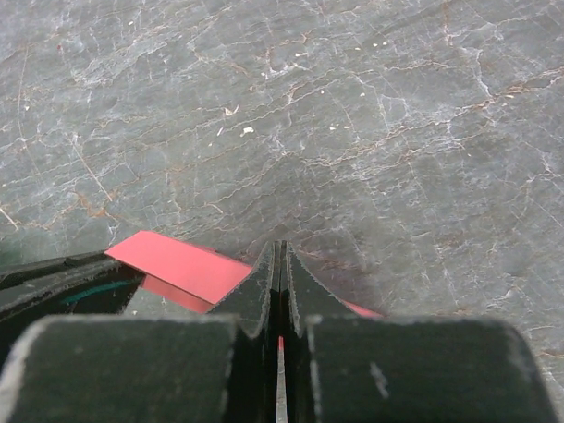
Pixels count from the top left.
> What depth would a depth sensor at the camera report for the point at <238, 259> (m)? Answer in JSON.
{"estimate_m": 0.247}
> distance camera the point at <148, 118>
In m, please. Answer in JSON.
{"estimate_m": 0.303}
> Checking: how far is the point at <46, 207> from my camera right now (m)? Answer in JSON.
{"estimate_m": 0.300}
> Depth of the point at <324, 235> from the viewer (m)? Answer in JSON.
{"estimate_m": 0.238}
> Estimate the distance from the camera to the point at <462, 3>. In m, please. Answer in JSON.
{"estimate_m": 0.267}
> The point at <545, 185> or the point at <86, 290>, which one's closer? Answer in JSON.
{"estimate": "point at <86, 290>"}
